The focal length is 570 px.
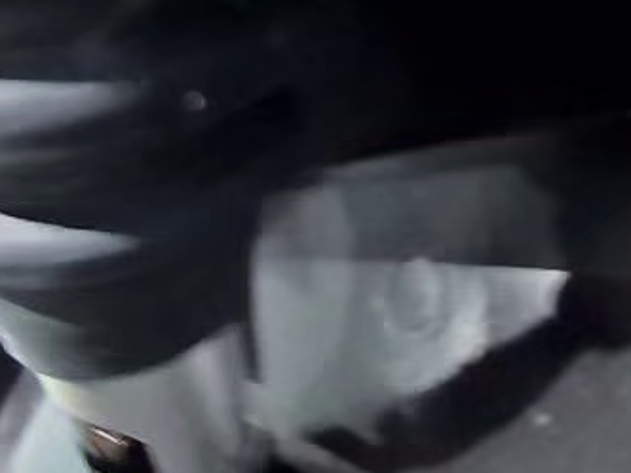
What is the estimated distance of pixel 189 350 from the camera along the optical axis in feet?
0.245

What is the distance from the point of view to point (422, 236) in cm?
11.7

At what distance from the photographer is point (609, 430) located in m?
0.071

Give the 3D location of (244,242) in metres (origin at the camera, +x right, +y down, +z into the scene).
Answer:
(-0.008, 0.001, 0.070)

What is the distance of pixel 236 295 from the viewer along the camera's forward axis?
75 millimetres

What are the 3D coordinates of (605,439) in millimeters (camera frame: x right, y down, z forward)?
(38, 26, 73)

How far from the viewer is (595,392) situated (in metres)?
0.075

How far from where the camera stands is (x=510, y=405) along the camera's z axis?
85 mm

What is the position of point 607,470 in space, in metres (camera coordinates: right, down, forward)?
(0.038, 0.030, 0.073)

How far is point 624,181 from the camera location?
3.10 inches

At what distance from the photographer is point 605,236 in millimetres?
83

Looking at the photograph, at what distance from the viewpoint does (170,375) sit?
0.264ft
